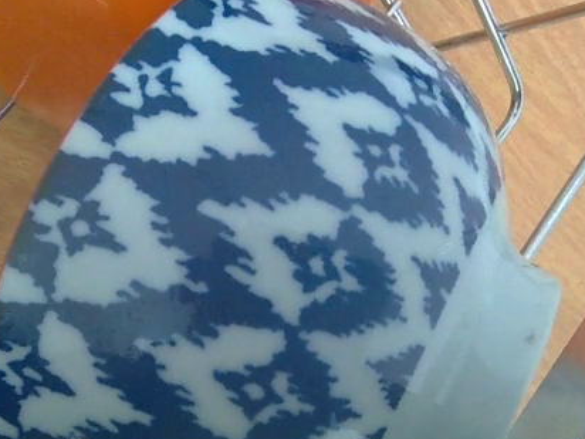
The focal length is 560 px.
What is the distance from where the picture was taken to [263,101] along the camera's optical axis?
2.54 inches

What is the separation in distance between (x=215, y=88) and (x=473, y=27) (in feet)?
0.68

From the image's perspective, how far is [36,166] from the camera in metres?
0.15

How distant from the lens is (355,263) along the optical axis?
0.06m

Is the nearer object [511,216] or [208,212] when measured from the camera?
[208,212]

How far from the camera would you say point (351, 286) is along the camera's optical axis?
0.06m

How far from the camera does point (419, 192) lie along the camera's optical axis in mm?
68

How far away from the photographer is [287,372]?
6.1cm

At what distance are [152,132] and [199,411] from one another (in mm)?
31

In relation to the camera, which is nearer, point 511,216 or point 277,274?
point 277,274

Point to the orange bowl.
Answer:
[134, 0]

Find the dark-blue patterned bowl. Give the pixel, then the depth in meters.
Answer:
(247,284), 0.059 meters

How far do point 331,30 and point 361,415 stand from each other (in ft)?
0.16

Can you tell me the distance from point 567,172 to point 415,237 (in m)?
0.26

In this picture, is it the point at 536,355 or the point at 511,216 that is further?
the point at 511,216

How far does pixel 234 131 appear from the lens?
0.205 feet

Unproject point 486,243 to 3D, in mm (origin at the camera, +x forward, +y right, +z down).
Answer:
(76, 25, 3)

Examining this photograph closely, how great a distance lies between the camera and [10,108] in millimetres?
148

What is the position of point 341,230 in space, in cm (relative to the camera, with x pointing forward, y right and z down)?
(6.3, 0.5, 0.1)
